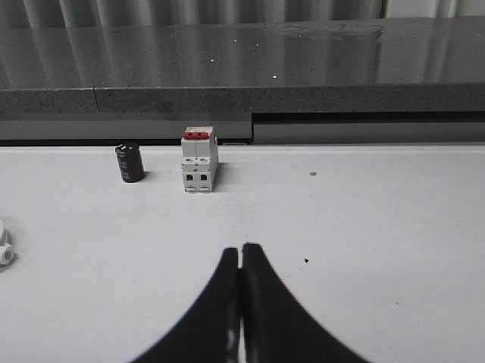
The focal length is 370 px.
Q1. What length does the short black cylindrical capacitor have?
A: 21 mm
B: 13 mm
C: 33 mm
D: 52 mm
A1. D

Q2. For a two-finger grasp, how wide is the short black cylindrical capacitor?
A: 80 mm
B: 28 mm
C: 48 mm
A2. B

